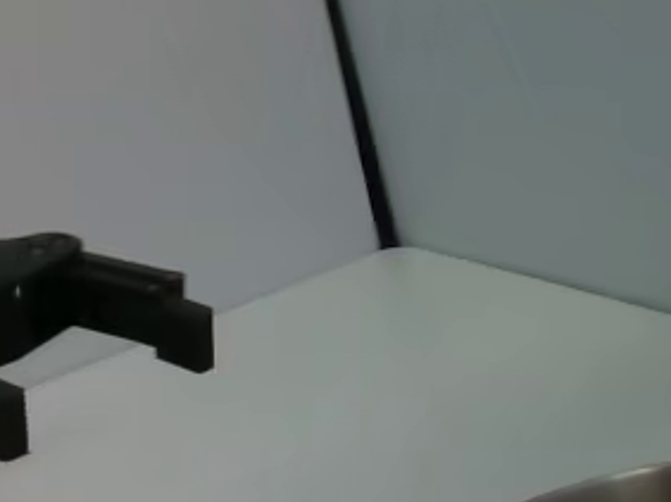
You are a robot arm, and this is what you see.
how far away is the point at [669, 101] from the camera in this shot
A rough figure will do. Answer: 74 centimeters.
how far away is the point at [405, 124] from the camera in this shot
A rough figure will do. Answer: 98 centimeters.
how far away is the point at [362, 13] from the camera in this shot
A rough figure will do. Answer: 98 centimeters.
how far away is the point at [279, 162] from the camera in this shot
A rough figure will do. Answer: 100 centimeters.
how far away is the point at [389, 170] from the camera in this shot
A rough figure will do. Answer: 103 centimeters.
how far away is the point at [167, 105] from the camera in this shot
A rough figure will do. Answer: 95 centimeters.
